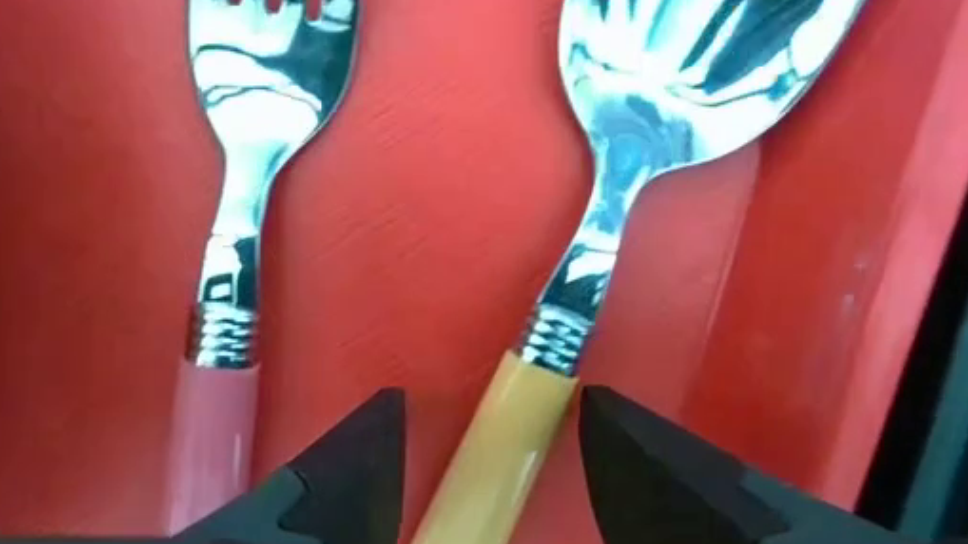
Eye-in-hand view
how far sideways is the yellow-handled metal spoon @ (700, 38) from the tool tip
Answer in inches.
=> Looks like 1.2 inches to the right.
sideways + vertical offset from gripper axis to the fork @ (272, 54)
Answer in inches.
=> Move the gripper 1.4 inches to the left and 2.3 inches up.
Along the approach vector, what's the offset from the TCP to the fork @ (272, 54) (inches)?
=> 0.4 inches in the pointing direction.
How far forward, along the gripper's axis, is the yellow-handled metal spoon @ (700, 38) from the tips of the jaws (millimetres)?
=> 7 millimetres in the pointing direction.
